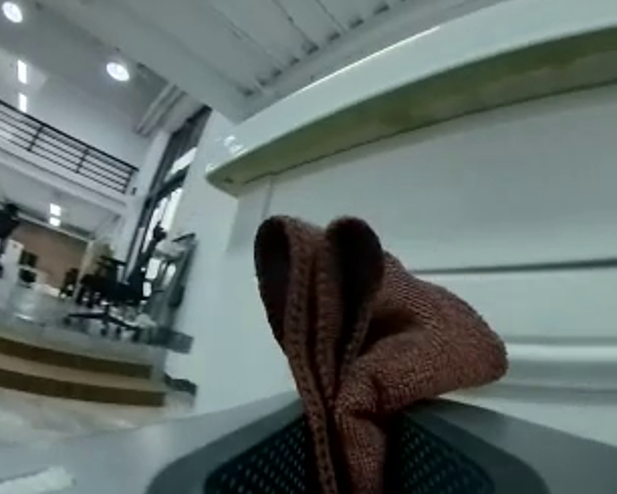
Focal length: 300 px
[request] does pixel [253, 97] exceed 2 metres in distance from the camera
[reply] yes
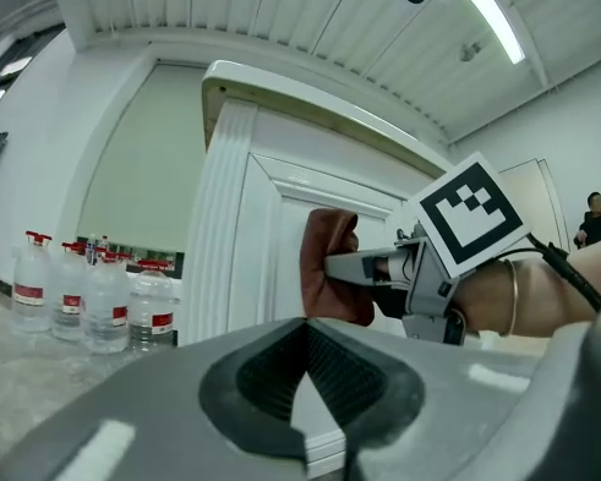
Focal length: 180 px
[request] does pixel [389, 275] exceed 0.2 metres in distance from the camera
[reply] no
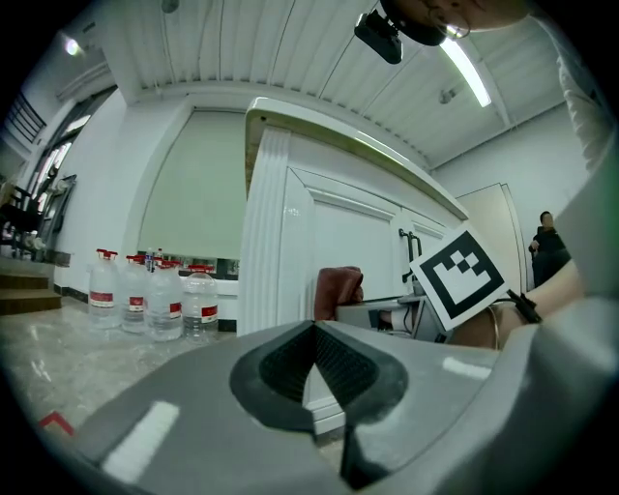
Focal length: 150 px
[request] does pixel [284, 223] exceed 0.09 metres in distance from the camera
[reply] yes
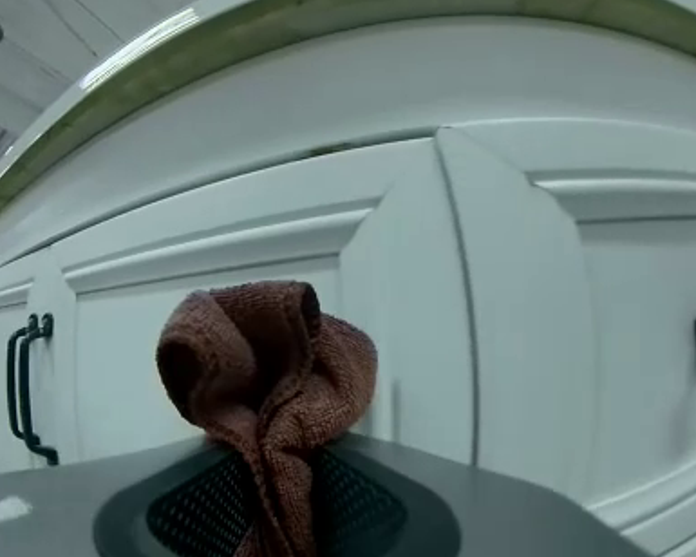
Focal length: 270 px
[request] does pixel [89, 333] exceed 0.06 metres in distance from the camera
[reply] yes
